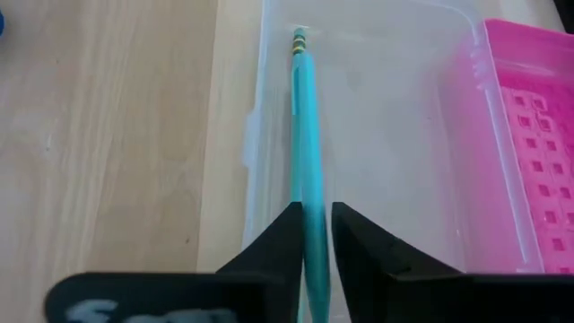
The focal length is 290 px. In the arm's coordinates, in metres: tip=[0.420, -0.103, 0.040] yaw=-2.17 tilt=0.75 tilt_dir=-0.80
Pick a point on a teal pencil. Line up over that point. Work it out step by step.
Teal pencil: at (305, 153)
Going straight down, the gripper lands at: (316, 212)
Offset right in the picture ≈ -0.004 m
Offset up in the picture ≈ 0.022 m
Picture right, in the arm's axes = (cos(yaw), sin(yaw)) = (cos(-2.17), sin(-2.17)) = (-0.564, -0.826)
Picture up, in the arm's axes = (-sin(yaw), cos(yaw)) = (0.826, -0.564)
Move = offset right · picture right + offset up · picture up = -0.004 · (-0.564, -0.826) + 0.022 · (0.826, -0.564) = (0.020, -0.009) m
Goal = tip + move = (0.420, -0.103) + (0.020, -0.009) = (0.440, -0.112) m
Length of the move = √(0.020² + (-0.009)²) = 0.022 m
Lined up before moving (within 0.02 m)? 0.022 ≥ 0.02, so no
